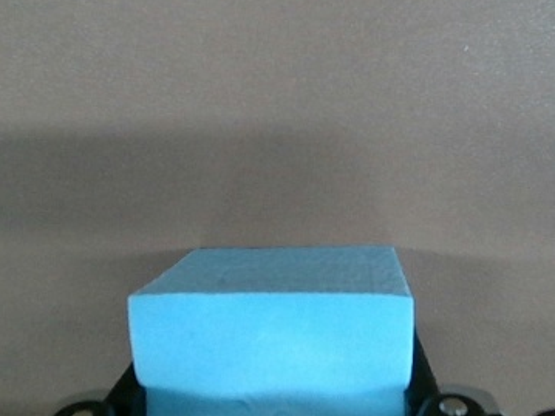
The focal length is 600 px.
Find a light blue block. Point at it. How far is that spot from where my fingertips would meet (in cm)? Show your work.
Where the fingertips would meet: at (284, 351), depth ~ 16.4 cm
Light blue block: at (274, 354), depth ~ 12.2 cm
Ahead = object depth - fingertip depth = 12.2 - 16.4 = -4.2 cm
Right of the fingertips ~ 0.1 cm
Down from the fingertips ~ -1.5 cm
Distance = sqrt(ahead**2 + right**2 + down**2) = sqrt((-4.2)**2 + 0.1**2 + (-1.5)**2) = 4.5 cm
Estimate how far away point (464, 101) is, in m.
0.17
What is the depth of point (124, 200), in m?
0.18
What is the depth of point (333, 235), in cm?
17.8
